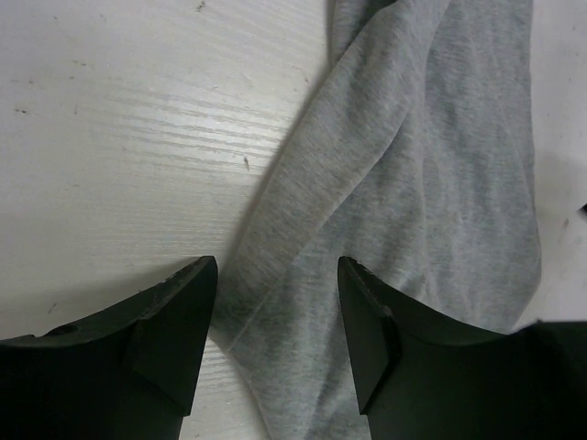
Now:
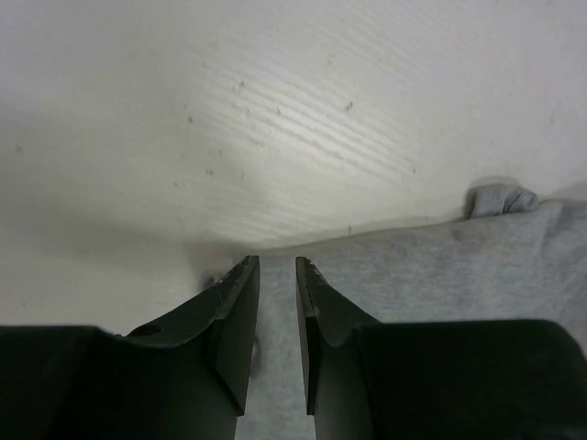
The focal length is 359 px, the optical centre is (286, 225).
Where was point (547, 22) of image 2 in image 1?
out of view
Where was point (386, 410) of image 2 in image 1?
on the gripper
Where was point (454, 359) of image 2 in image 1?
on the gripper
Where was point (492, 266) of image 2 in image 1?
[427, 179]
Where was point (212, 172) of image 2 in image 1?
[25, 115]
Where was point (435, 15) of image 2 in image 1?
out of view
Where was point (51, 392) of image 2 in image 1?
on the gripper
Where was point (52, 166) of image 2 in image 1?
out of view
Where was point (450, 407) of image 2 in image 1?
on the gripper
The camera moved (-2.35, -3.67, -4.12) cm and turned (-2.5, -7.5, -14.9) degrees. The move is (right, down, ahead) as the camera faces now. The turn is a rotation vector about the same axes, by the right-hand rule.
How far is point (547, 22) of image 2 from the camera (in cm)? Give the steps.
Same point in image 1: out of view, so can't triangulate
Estimated depth ≈ 21.0 cm
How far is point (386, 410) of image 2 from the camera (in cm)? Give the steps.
Same point in image 1: it moves with the camera, so can't triangulate
Estimated depth ≈ 3.4 cm
